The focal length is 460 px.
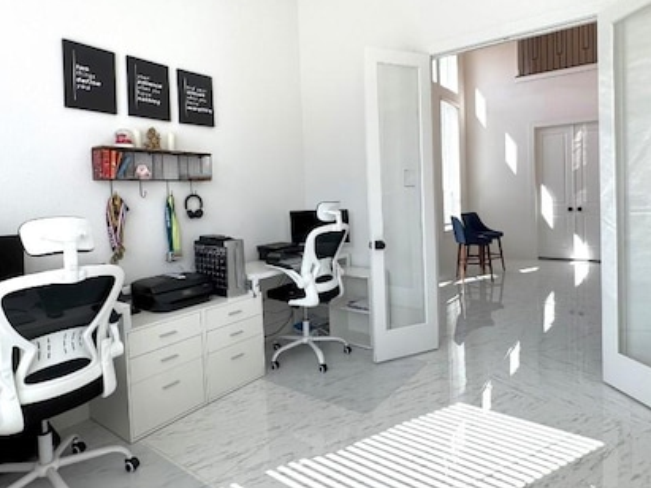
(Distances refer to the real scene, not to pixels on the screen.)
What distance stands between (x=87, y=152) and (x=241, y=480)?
2.09 metres

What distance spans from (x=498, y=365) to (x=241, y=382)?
1821mm

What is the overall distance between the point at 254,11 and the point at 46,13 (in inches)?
71.4

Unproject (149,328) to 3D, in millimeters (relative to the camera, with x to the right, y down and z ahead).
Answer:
(-985, 466, 2665)

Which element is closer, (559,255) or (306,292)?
(306,292)

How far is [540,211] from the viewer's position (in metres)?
7.63

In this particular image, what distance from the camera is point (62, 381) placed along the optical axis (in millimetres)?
1965

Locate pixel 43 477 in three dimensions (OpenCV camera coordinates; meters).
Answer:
(-1.31, 1.08, 2.27)

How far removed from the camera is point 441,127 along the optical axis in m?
6.87

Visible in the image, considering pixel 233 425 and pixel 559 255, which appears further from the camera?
pixel 559 255

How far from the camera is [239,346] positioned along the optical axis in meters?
3.21

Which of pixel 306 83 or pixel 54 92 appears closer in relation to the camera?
pixel 54 92

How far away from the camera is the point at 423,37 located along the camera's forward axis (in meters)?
3.67

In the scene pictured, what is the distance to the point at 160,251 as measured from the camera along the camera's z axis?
331cm

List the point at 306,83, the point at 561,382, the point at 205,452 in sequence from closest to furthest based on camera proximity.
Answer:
1. the point at 205,452
2. the point at 561,382
3. the point at 306,83

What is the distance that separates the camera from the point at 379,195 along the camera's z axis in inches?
137

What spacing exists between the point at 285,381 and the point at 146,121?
206cm

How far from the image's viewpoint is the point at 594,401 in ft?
9.01

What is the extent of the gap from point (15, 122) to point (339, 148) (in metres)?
2.56

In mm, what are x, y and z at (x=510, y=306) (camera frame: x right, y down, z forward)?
(1977, 648, 4882)

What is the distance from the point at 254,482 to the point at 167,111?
246 centimetres

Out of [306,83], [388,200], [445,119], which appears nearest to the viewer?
[388,200]

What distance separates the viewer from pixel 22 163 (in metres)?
2.58
